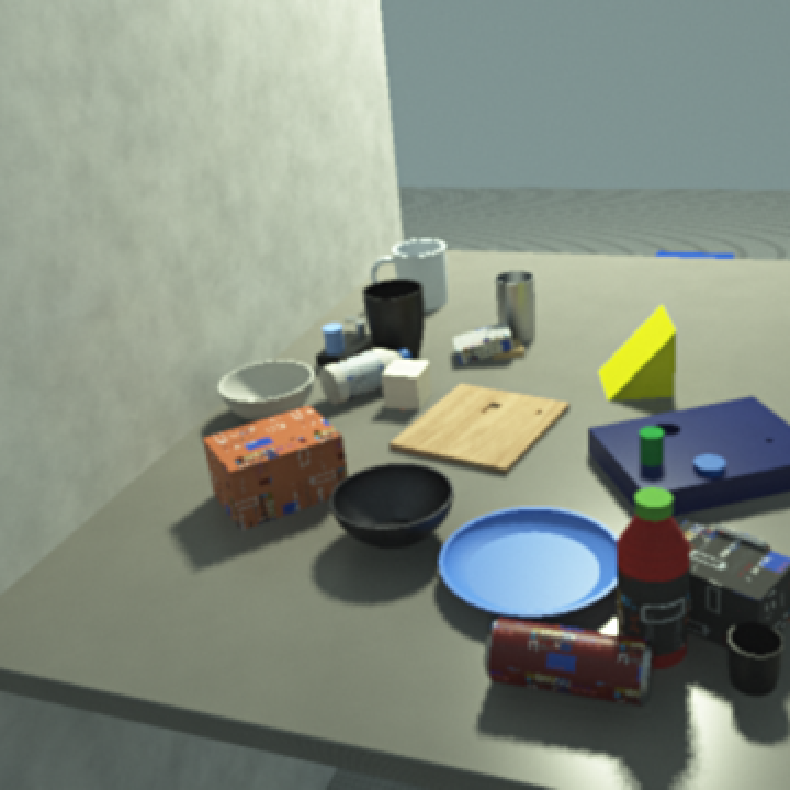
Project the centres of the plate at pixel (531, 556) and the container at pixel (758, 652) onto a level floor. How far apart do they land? 23.7 cm
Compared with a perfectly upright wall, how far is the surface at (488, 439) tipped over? 90°
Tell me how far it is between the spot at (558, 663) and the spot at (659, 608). 9.6 cm
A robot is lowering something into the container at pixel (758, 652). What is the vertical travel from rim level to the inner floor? 4.0 cm
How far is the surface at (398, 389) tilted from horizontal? 90°
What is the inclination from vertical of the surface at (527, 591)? 90°
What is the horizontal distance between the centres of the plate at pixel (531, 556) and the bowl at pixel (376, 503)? 16.2 cm
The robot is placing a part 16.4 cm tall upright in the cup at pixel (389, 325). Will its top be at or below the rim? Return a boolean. false
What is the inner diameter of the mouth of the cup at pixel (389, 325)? 8.2 cm
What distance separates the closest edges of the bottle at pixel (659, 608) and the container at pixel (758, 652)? 3.8 cm
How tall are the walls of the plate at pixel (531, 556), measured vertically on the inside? 1.6 cm
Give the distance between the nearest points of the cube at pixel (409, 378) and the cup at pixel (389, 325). 7.9 cm
